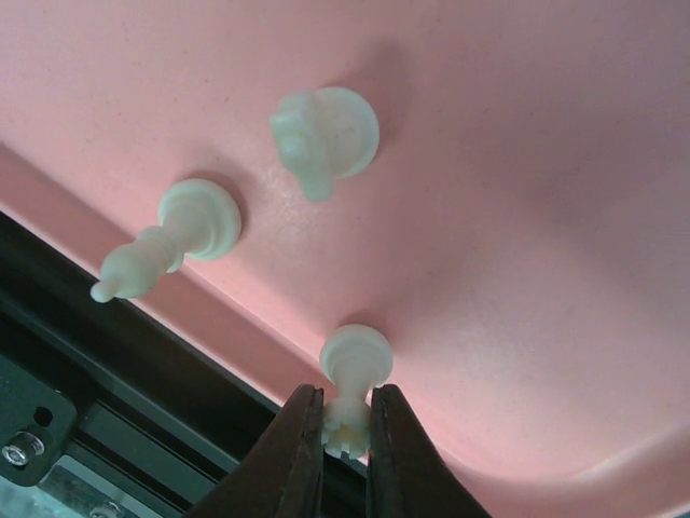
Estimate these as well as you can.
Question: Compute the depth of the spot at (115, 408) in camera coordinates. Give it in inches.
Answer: Approximately 6 in.

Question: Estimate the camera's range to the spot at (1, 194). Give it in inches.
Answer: Approximately 4 in.

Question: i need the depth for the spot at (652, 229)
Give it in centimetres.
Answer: Approximately 8 cm.

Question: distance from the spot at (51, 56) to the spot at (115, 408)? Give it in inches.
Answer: Approximately 5 in.

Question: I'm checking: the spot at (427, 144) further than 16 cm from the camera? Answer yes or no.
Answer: No.

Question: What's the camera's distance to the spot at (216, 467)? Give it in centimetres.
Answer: Approximately 15 cm.

